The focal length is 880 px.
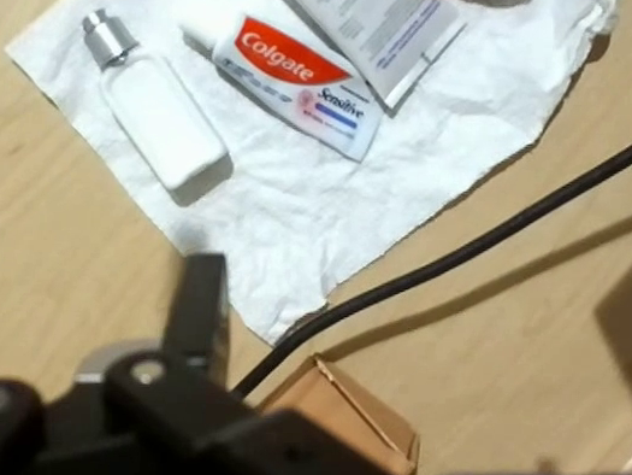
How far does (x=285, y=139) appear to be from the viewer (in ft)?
1.303

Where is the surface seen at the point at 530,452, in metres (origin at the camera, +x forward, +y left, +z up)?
(0.437, -0.104, -0.105)

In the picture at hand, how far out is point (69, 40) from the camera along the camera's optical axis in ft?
1.238

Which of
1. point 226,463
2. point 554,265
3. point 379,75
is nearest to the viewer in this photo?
point 226,463

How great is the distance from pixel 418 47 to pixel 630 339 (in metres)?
0.177

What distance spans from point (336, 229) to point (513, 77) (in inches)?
4.17

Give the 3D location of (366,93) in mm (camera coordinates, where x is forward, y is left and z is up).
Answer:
(397, -23, 65)

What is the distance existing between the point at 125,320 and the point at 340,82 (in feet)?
0.476

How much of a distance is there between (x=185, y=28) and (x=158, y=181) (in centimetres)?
6.9

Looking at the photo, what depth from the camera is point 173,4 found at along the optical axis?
38.1 centimetres

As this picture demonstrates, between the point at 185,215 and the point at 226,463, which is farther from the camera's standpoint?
the point at 185,215

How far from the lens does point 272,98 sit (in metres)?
0.382

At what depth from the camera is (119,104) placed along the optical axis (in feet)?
1.207

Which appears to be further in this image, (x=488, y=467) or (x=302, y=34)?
(x=488, y=467)

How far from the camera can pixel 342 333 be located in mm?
417

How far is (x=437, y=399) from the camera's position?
1.403 ft

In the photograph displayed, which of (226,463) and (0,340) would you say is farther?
(0,340)

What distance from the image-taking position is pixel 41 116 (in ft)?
1.263

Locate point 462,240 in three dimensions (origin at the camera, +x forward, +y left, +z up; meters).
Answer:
(0.417, -0.069, -0.001)

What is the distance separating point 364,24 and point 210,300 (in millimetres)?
263

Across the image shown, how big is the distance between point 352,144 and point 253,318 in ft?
0.300

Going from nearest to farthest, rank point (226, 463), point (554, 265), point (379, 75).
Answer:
1. point (226, 463)
2. point (379, 75)
3. point (554, 265)

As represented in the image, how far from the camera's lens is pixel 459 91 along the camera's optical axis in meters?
0.401
